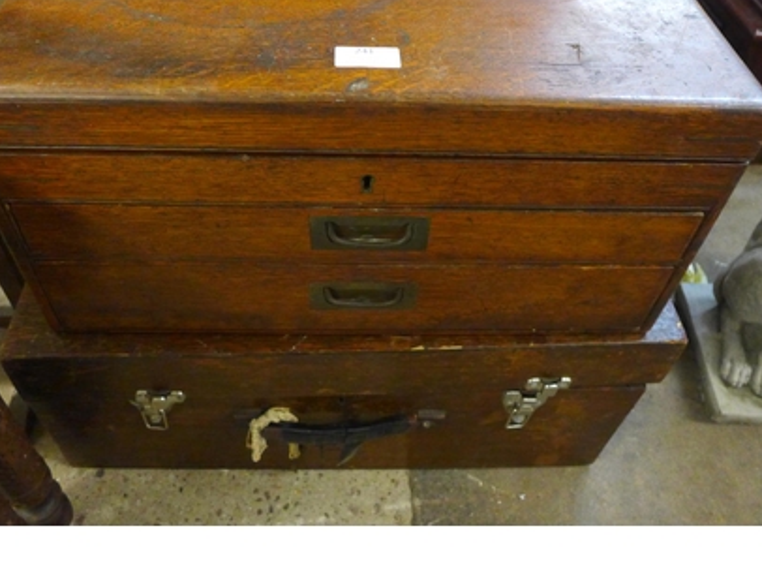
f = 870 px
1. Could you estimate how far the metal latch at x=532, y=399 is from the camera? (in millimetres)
606
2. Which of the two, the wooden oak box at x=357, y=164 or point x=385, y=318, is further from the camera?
point x=385, y=318
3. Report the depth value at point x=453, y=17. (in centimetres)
49.0
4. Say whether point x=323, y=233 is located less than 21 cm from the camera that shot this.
no
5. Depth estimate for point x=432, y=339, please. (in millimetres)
569
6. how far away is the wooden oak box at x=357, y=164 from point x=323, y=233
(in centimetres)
5.4
